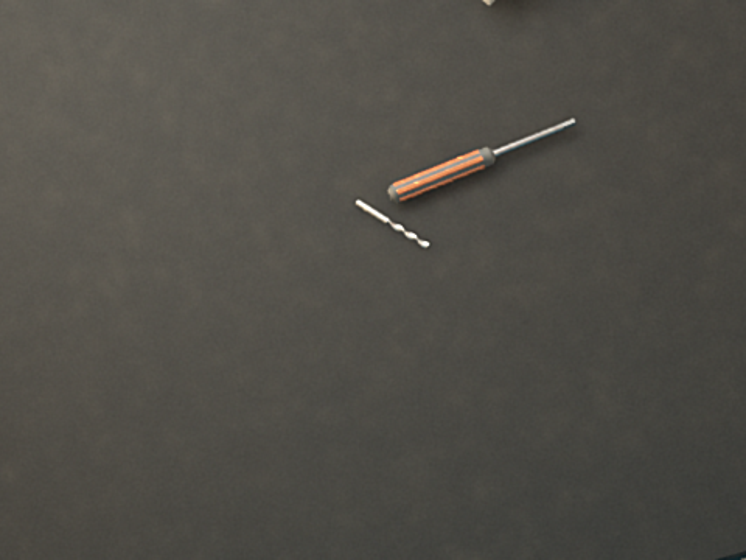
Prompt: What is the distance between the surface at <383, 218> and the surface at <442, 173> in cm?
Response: 5 cm

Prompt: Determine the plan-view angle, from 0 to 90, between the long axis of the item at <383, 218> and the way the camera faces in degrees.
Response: 53°

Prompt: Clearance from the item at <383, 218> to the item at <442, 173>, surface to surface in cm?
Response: 1 cm

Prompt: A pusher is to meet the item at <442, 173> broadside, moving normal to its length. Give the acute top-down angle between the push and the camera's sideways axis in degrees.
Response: 69°

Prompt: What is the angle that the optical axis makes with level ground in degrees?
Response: 69°

